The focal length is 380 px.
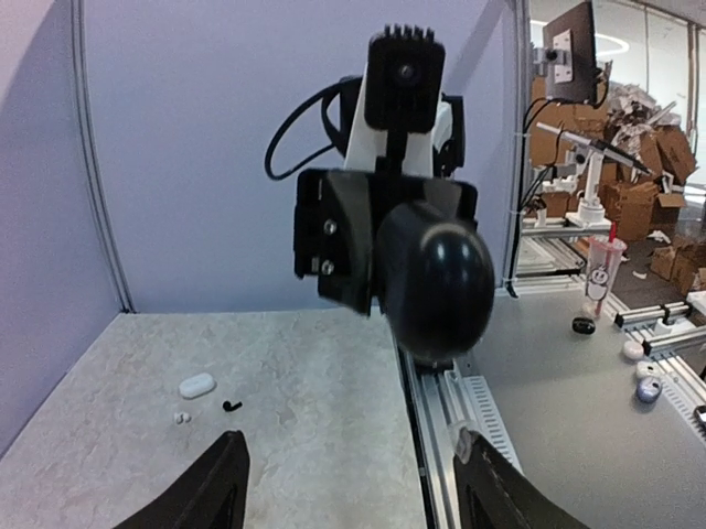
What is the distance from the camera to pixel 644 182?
3.125 m

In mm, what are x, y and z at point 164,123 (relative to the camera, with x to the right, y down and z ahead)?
(-424, -311, 752)

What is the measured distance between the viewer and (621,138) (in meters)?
3.106

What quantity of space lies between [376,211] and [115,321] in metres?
0.910

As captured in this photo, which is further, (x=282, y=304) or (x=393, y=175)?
(x=282, y=304)

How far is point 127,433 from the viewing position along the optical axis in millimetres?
500

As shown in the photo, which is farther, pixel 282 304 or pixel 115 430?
pixel 282 304

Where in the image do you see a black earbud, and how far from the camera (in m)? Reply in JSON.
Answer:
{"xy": [231, 407], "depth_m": 0.569}

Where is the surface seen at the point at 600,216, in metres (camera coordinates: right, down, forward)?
(0.945, -0.162, 1.199)

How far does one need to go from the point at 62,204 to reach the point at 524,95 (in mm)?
1066

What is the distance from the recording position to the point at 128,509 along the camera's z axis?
1.219 feet

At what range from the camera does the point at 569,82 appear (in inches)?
25.32

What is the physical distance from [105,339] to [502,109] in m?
1.059

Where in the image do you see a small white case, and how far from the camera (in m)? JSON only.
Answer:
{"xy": [198, 385], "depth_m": 0.607}

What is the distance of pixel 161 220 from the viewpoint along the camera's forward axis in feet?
2.768

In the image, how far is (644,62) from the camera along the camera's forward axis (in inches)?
119.00

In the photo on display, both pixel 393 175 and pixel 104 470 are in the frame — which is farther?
pixel 104 470

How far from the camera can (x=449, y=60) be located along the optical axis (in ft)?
2.304

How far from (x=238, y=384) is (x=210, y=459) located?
1.979 feet
